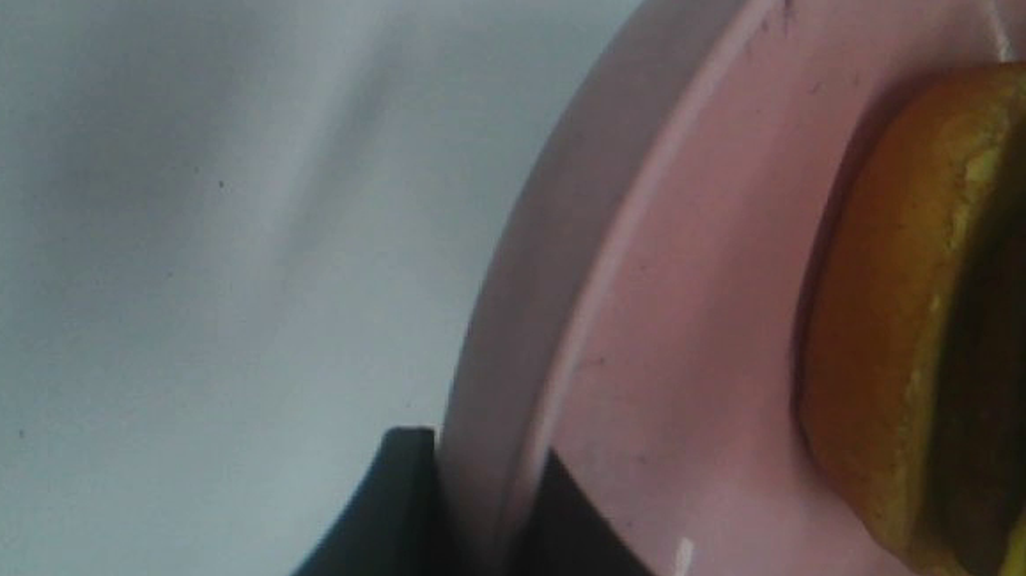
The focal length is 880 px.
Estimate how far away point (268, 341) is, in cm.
24.3
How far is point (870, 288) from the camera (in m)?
0.14
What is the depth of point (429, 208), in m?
0.27
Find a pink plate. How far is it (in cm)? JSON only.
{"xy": [637, 383], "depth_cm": 13.1}
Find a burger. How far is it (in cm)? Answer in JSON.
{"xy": [902, 350], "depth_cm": 13.9}
